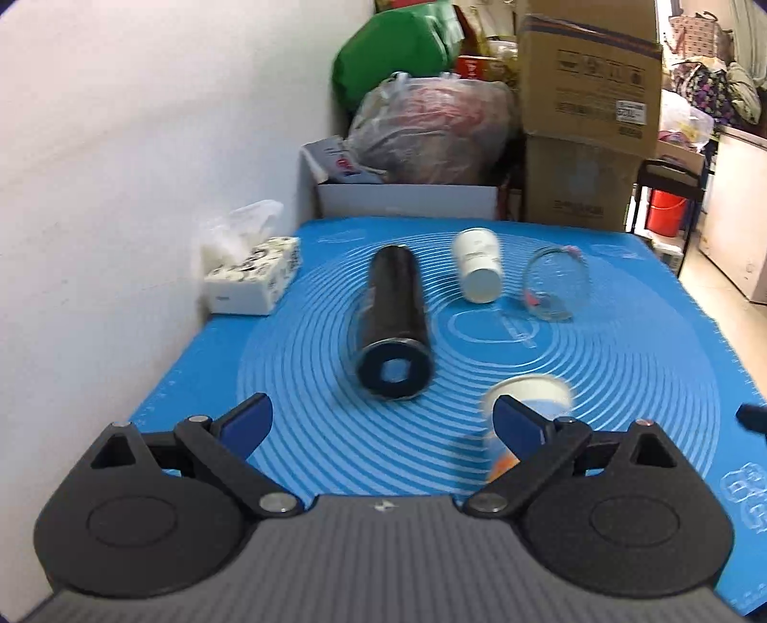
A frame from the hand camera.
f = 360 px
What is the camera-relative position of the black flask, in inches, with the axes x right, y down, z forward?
[0.3, 0.5, 11.4]
